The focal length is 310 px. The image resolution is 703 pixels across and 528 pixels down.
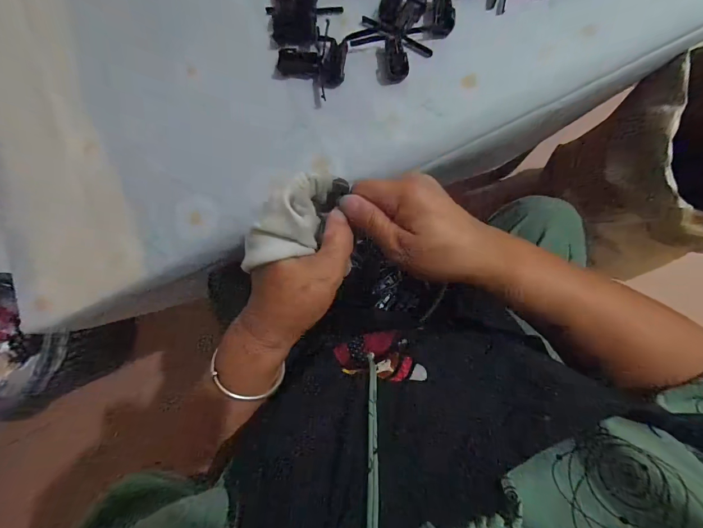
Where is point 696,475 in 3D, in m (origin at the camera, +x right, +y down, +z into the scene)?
(0.151, 0.092, 0.137)

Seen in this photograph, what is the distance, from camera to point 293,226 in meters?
0.197

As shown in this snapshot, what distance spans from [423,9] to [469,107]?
11.6cm

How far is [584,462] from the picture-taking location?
0.529ft

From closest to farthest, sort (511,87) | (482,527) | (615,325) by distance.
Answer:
(482,527) → (615,325) → (511,87)

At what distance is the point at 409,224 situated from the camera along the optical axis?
209 millimetres

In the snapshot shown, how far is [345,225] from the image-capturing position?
0.750 ft

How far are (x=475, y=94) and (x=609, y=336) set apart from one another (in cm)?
24.9

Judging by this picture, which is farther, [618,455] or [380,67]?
[380,67]

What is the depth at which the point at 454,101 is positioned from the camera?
31.5 centimetres

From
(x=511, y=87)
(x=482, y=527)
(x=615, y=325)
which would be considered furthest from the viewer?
(x=511, y=87)

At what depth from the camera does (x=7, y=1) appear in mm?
360

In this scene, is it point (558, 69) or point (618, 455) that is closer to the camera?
point (618, 455)

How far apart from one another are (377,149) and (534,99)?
170mm

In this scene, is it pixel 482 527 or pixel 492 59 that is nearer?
pixel 482 527

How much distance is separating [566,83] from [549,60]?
1.18 inches

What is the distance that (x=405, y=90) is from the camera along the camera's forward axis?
0.317 metres

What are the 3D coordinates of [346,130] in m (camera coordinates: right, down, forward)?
(-0.005, -0.135, 0.317)

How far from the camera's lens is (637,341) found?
8.16 inches

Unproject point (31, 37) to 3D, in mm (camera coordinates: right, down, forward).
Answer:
(-360, -254, 353)

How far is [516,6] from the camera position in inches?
12.76

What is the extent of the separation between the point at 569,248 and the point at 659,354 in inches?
9.13

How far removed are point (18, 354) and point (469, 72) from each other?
41.09 inches
